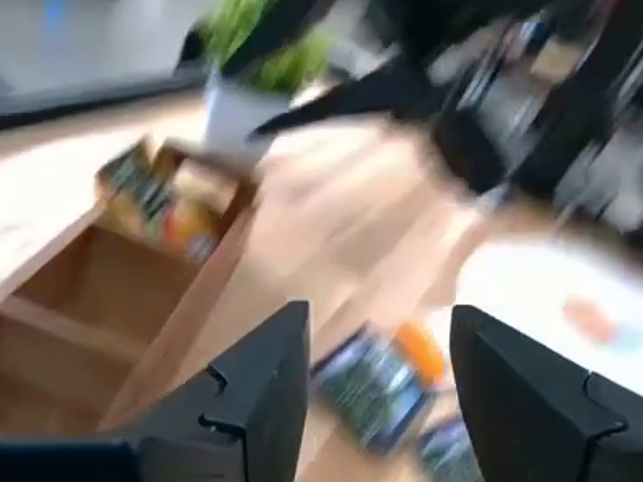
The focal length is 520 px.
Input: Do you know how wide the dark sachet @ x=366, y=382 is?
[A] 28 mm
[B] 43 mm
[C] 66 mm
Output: [C] 66 mm
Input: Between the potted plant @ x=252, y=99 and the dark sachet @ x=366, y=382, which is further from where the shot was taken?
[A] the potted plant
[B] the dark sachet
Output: [A] the potted plant
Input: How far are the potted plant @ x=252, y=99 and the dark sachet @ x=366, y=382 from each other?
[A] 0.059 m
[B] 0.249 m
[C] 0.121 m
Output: [B] 0.249 m
